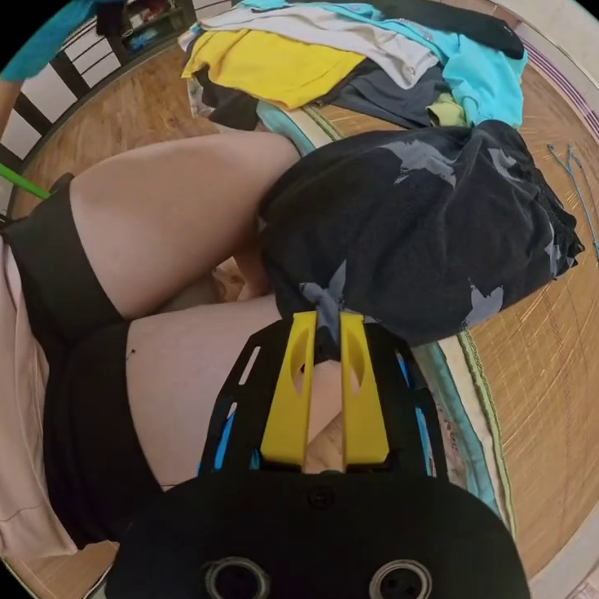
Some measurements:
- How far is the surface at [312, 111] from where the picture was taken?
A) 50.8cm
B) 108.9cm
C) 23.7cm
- C
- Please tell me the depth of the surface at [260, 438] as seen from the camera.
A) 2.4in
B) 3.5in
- A
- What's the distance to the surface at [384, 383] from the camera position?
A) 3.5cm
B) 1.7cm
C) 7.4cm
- C
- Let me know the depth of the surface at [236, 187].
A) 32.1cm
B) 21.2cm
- B
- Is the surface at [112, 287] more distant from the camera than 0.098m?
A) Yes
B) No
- A
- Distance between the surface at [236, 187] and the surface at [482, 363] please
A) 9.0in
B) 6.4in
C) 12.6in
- C
